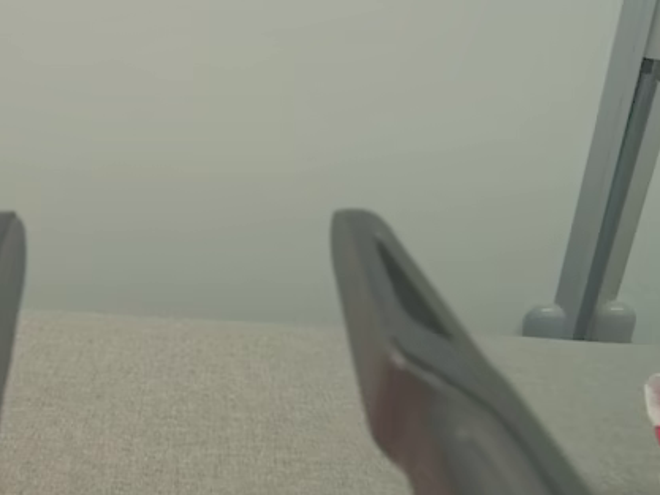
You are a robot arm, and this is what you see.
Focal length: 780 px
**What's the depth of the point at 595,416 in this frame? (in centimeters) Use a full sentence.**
The camera is separated from the point at 595,416 by 43.7cm.

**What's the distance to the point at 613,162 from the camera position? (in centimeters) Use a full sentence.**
From the viewpoint of this photo, the point at 613,162 is 78.5cm away.

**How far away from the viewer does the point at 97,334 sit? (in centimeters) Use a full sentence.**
The depth of the point at 97,334 is 47.5cm.

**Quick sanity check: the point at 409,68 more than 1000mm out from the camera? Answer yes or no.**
No.

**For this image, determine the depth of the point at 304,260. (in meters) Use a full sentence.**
From where the picture was taken, the point at 304,260 is about 0.789m away.

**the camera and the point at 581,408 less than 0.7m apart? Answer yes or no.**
Yes.

